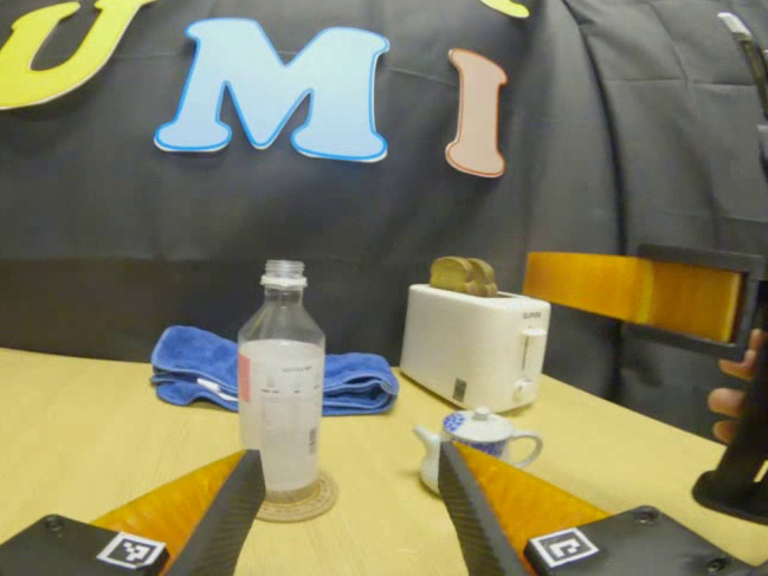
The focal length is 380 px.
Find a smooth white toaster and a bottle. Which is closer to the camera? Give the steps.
Smooth white toaster: at (476, 337), depth ~ 47.4 cm
Bottle: at (281, 340), depth ~ 24.7 cm
Depths: 24.7 < 47.4
Closer: bottle
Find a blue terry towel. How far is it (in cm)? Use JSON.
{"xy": [192, 351], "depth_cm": 51.5}
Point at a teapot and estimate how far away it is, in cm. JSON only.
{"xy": [476, 428], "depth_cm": 28.7}
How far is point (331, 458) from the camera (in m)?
0.357
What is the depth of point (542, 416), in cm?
46.0
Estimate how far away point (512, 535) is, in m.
0.072
